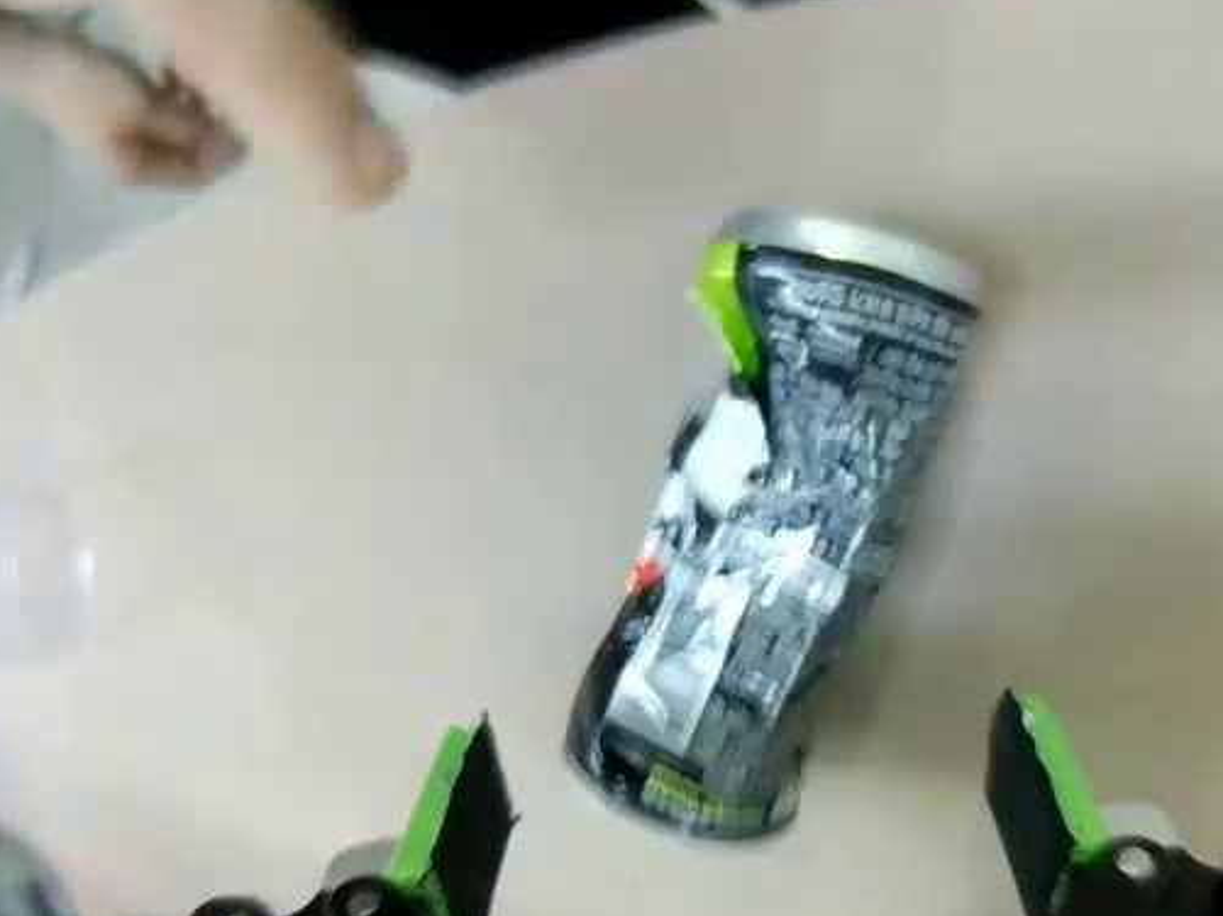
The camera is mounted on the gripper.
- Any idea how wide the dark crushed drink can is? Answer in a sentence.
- Edge to edge, the dark crushed drink can spans 43 mm.
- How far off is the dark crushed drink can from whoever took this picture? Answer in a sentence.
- The z-distance from the camera to the dark crushed drink can is 138 mm.
